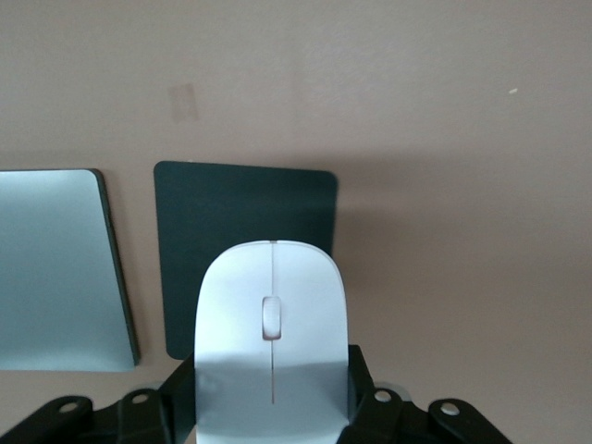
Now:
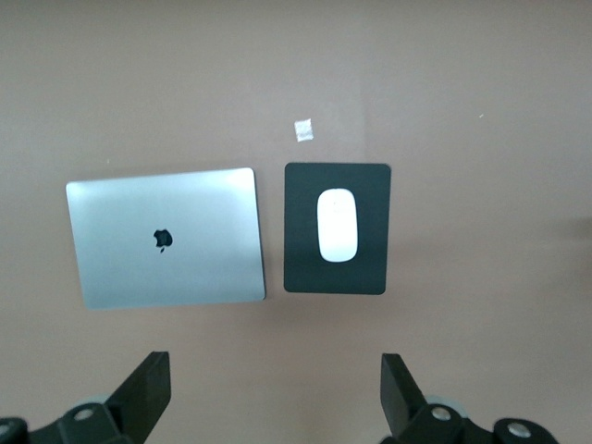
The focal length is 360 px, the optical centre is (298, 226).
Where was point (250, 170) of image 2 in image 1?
[90, 174]
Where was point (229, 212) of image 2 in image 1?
[64, 238]
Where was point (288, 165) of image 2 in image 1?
[159, 164]
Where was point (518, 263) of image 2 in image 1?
[535, 341]
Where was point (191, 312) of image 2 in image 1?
[30, 373]
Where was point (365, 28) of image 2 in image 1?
out of view
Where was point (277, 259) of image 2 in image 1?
[151, 310]
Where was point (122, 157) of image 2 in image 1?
out of view
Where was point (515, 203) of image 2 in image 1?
[546, 251]
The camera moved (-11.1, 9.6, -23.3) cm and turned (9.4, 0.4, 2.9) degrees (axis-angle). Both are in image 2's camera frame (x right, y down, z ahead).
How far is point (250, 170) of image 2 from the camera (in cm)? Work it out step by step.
Same point in image 1: (90, 174)
Lens distortion: small
Corrected for the turn = (90, 174) rotated by (-9.4, -0.4, -2.9) degrees = (87, 244)
Parallax in x = 87 − 250 = -163 px
Pixels from centre = 87 − 298 = -211 px
Depth = (focal length × move right − pixels from centre × move ahead) / parallax = (360 × (-11.1) − (-211) × (-23.3)) / (-163) = (-3996 − 4916.3) / (-163) = -8912.3 / (-163) = 54.7 cm
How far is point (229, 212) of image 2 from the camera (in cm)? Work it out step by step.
Same point in image 1: (64, 238)
Lens distortion: small
Corrected for the turn = (64, 238) rotated by (-9.4, -0.4, -2.9) degrees = (58, 311)
Parallax in x = 58 − 229 = -171 px
Pixels from centre = 58 − 298 = -240 px
Depth = (focal length × move right − pixels from centre × move ahead) / parallax = (360 × (-11.1) − (-240) × (-23.3)) / (-171) = (-3996 − 5592) / (-171) = -9588 / (-171) = 56.1 cm
